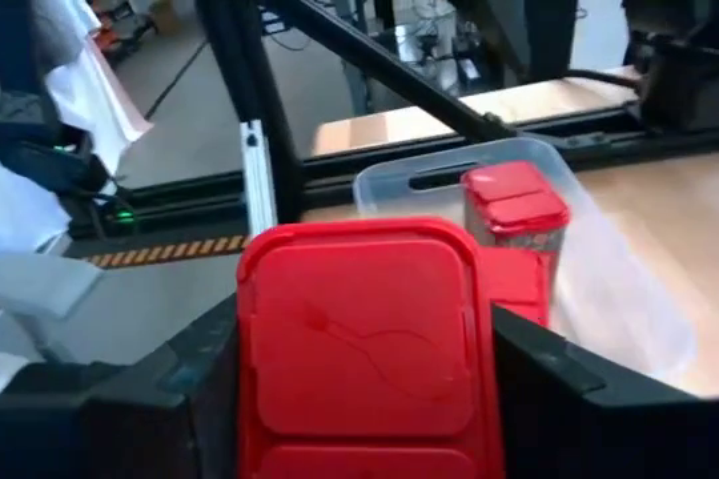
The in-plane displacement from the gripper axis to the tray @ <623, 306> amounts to 8.1 in right and 3.5 in down.
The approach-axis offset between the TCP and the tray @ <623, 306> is 6.2 in.
